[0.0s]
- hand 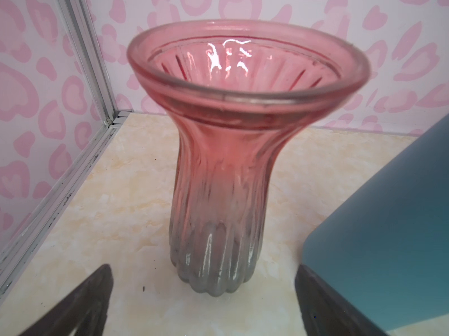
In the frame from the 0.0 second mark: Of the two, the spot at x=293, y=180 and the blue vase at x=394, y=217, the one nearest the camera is the blue vase at x=394, y=217.
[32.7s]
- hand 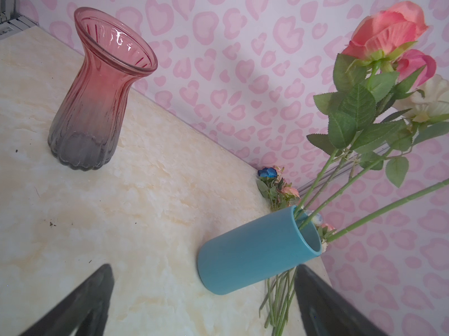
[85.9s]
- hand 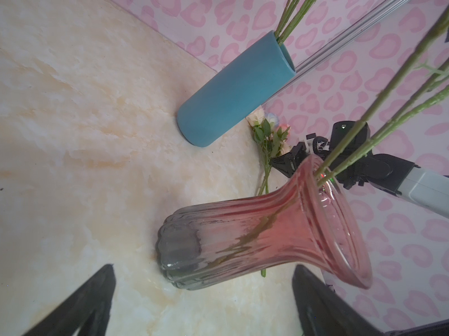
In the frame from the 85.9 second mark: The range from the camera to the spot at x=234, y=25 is 548 millimetres.
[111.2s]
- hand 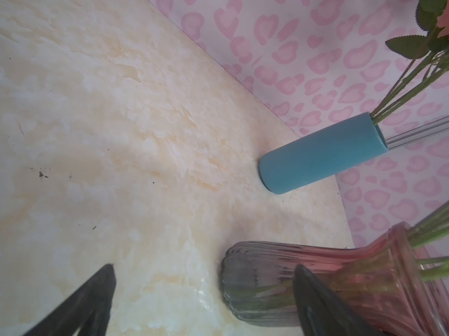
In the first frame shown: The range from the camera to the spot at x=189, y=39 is 111 millimetres.
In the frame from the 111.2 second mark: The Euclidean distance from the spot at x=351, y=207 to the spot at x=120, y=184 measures 888 millimetres.
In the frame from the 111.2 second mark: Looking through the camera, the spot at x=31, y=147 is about 175 millimetres away.
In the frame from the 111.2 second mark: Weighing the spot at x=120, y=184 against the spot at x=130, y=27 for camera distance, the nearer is the spot at x=120, y=184.
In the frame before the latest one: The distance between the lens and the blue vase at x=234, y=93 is 311 millimetres.
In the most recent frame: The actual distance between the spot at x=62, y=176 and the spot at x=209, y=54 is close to 482 millimetres.
